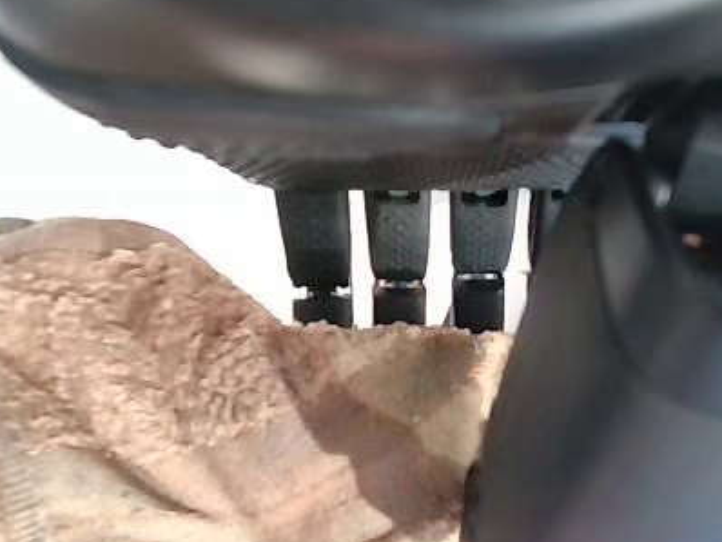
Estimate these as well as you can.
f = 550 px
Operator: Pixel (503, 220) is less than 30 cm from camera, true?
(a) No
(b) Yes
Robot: b
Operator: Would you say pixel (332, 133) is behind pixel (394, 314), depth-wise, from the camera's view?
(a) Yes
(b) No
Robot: b
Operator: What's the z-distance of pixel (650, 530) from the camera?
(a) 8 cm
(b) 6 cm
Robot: b
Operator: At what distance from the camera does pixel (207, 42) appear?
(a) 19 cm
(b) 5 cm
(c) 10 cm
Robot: b
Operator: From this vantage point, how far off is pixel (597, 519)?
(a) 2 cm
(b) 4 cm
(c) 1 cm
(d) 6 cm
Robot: d
